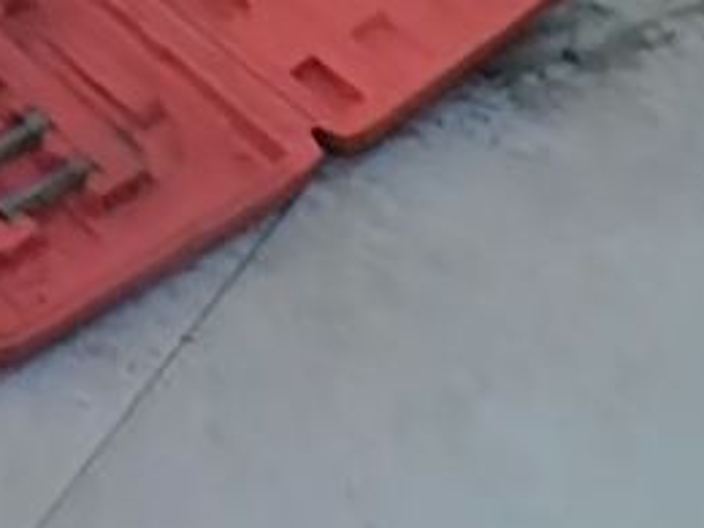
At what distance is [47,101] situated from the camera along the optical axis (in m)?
0.77

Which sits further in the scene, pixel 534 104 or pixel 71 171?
pixel 534 104

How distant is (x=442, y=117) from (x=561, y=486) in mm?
220

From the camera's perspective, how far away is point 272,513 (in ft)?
2.15

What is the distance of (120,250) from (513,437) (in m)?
0.19

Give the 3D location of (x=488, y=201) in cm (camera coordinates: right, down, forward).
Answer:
(6.6, -3.0, 79.1)

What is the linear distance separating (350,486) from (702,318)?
19.3 centimetres

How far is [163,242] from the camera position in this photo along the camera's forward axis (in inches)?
29.25

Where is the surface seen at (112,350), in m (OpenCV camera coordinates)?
(-0.103, 0.037, 0.705)

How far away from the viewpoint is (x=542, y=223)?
2.600ft

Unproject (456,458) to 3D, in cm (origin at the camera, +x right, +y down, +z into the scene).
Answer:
(4.3, 8.1, 68.5)

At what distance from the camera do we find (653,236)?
0.80 meters

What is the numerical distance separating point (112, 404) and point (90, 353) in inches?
1.04

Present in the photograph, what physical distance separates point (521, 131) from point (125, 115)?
200 mm

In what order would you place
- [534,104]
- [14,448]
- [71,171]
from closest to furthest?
[14,448]
[71,171]
[534,104]

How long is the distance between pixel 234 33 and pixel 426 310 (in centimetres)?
18.4

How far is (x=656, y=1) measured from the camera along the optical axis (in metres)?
0.92

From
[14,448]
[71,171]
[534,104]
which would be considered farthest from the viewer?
[534,104]

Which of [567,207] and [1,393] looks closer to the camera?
[1,393]

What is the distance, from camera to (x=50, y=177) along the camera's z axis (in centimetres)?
74.4

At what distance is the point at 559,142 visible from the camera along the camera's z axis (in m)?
0.83

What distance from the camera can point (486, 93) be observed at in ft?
2.73

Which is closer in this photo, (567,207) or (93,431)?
(93,431)
